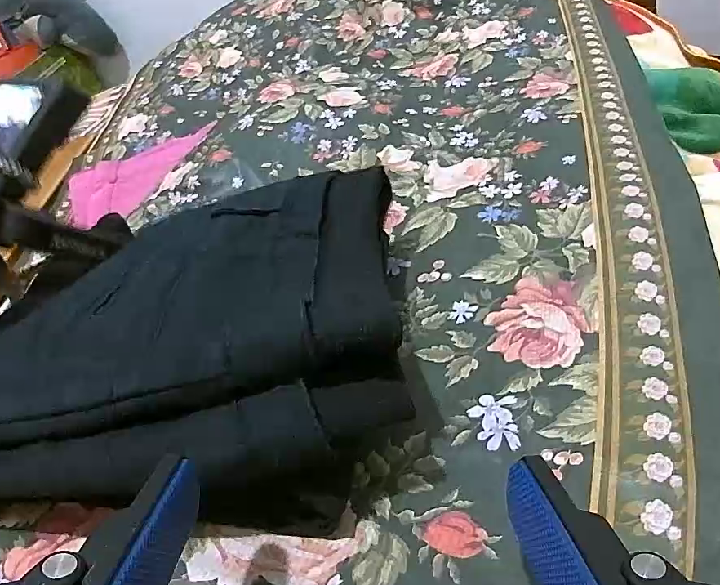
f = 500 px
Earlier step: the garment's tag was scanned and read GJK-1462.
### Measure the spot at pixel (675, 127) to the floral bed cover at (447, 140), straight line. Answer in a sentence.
From the spot at pixel (675, 127) to the floral bed cover at (447, 140) it is 18.7 centimeters.

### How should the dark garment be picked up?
Grip the folded layers together and lift slowly so they don't unfold.

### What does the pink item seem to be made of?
Some kind of fabric

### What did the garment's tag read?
GJK-1462

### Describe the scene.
A dark folded garment, which looks like trousers, lies on a dark green cover printed with roses and small flowers. Two blue-padded gripper fingers reach in from the bottom, and a black device is partly visible at the left edge. A pink piece of fabric lies behind the garment, and green cloth is at the upper right.

